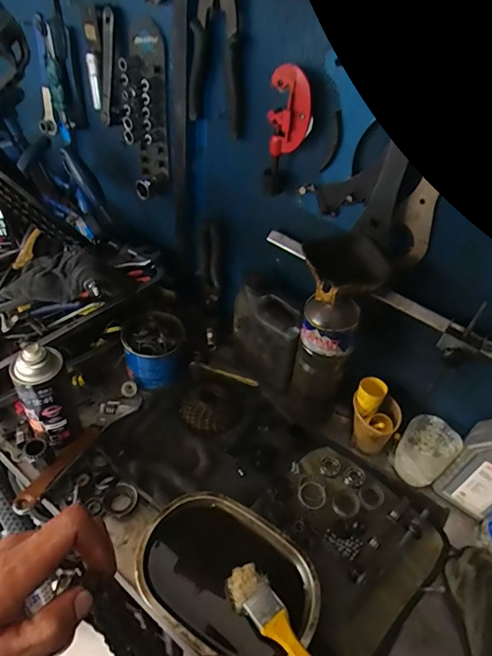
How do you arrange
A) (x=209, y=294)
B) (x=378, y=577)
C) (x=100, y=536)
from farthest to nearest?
(x=209, y=294)
(x=378, y=577)
(x=100, y=536)

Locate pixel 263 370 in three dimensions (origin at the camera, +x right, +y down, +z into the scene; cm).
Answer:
(2.9, 7.3, 75.7)

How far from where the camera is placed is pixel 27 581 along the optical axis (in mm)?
252

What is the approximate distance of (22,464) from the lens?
64.5 cm

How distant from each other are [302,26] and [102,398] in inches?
23.25

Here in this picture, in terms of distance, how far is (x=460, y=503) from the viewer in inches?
24.63

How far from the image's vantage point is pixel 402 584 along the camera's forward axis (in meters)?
0.556

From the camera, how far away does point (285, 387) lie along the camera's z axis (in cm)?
74.0

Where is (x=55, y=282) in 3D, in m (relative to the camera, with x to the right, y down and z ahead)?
(-0.304, -0.072, 0.706)

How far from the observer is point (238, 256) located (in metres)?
0.696

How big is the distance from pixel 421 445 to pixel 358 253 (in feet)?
1.052

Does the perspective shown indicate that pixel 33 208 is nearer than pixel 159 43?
Yes

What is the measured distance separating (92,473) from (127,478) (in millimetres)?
51

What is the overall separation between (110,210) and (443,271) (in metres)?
0.573

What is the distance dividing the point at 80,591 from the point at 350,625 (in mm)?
393

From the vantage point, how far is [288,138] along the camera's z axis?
53.9 centimetres

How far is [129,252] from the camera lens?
79.8 cm

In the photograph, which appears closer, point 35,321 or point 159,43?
point 159,43

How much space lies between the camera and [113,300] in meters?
0.731

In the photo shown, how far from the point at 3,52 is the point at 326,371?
1.780 feet

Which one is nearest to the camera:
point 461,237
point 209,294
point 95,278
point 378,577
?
point 461,237

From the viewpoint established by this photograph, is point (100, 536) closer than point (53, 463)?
Yes

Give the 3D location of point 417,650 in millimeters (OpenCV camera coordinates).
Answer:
(200, 376, 514)
